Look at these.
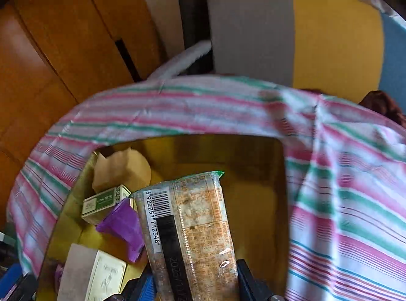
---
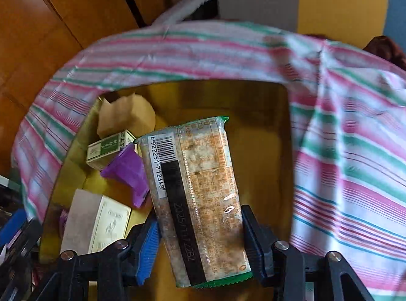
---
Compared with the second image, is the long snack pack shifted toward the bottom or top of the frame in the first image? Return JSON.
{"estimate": "bottom"}

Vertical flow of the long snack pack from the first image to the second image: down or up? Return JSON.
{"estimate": "up"}

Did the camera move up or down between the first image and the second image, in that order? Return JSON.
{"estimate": "down"}

